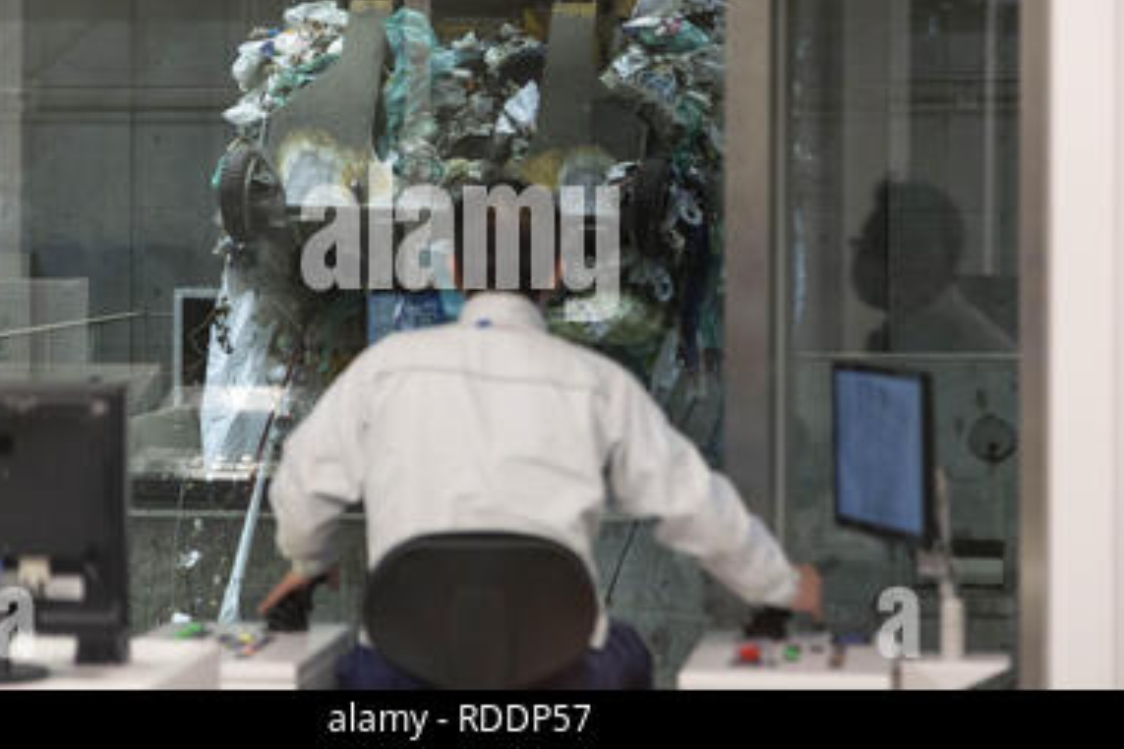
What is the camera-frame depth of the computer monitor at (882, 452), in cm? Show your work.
Opposite edges: (880, 365), (884, 537)
Actual span across the line of sight ≈ 34.2 cm
Apparent span = sqrt((884 - 880)^2 + (537 - 365)^2) = 172 px
Focal length ≈ 3700 px
Depth = focal length * actual span / apparent span = 3700 * 34.2 / 172 = 735.7 cm
